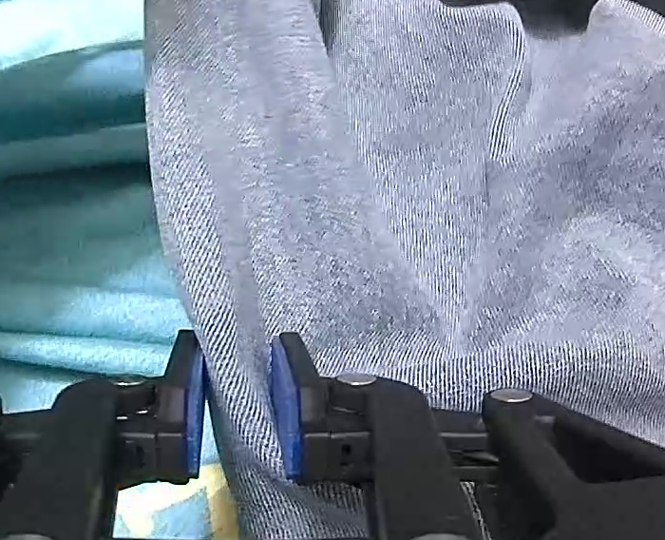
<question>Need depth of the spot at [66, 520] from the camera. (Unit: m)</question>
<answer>The spot at [66, 520] sits about 0.062 m away.</answer>
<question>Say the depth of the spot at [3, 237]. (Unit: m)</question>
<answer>About 0.221 m from the camera.</answer>
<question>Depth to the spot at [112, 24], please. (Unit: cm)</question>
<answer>About 28.0 cm from the camera.</answer>
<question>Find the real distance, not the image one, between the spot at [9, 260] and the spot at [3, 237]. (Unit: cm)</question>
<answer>About 1.0 cm apart.</answer>
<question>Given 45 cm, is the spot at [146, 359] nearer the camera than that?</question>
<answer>yes</answer>
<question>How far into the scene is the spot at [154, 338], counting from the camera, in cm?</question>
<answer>Roughly 20.7 cm from the viewpoint.</answer>
